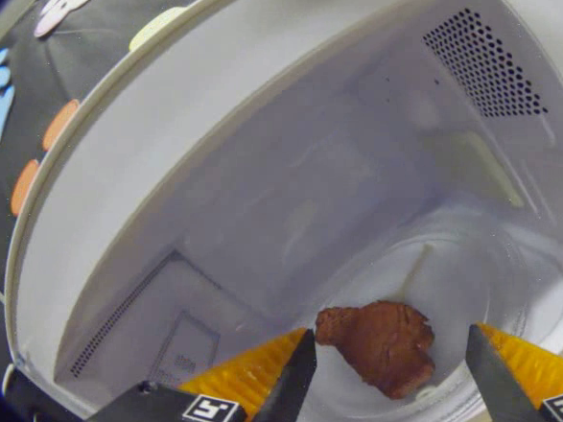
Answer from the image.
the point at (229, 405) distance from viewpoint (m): 0.07
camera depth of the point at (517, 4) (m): 0.06
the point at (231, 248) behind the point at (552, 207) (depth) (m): 0.24
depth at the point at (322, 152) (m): 0.35
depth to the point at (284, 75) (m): 0.07
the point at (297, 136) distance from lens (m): 0.34
